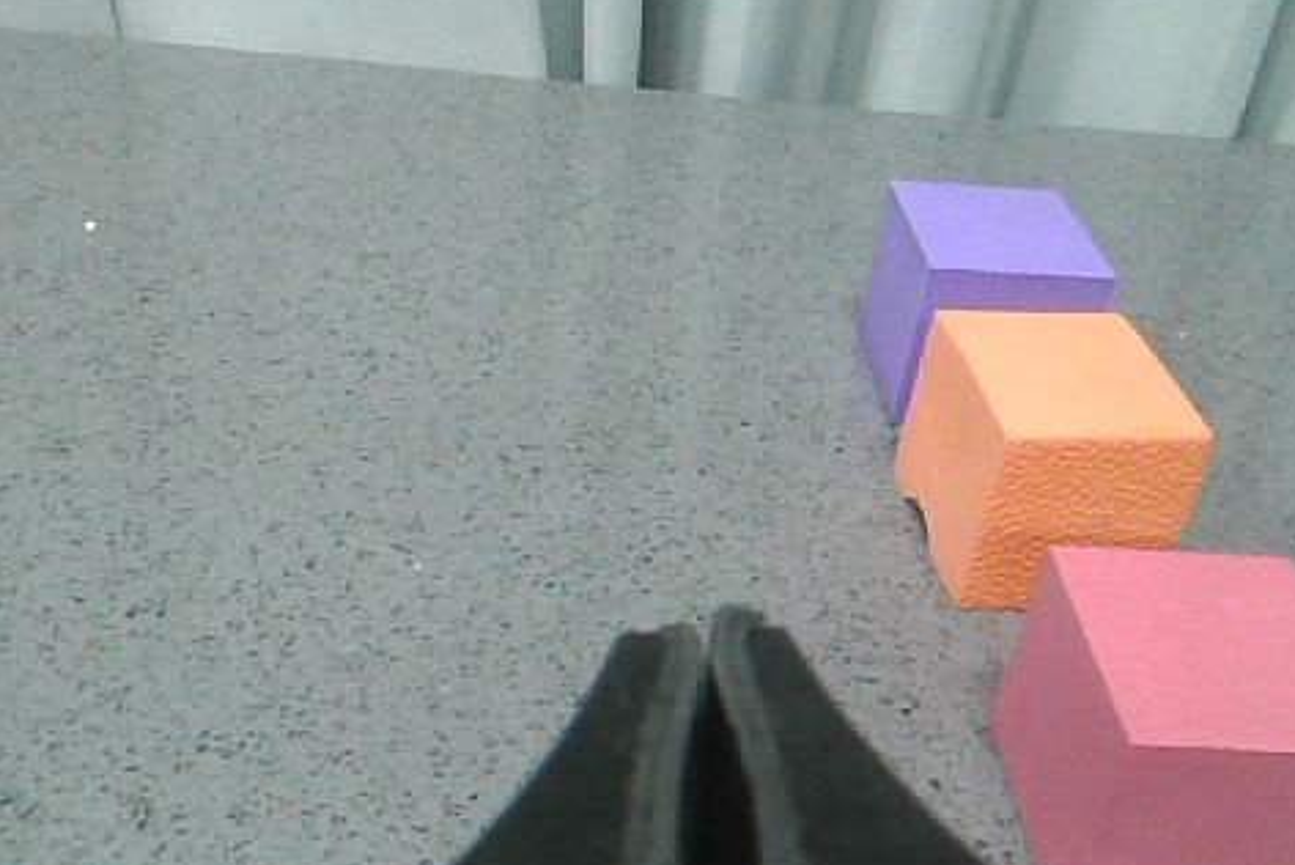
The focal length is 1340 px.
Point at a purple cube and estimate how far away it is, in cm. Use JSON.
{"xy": [967, 248], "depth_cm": 42.7}
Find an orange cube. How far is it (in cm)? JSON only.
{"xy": [1054, 432], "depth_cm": 34.6}
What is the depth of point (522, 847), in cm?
8.1
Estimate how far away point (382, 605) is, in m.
0.35
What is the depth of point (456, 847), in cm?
29.3
